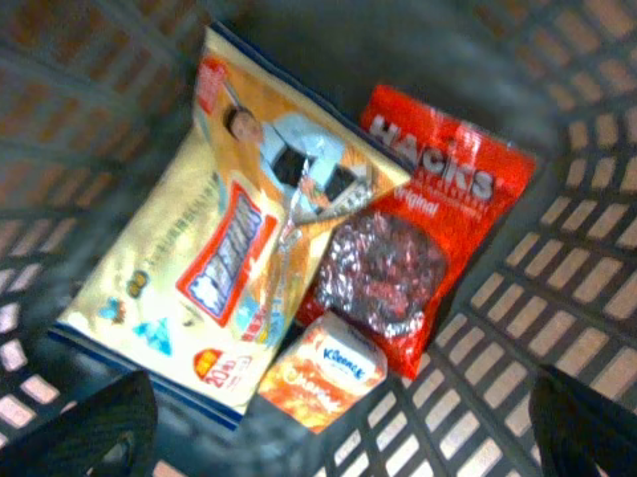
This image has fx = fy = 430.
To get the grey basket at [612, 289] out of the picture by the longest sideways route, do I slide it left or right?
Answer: Left
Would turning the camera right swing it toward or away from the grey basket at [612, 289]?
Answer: Toward
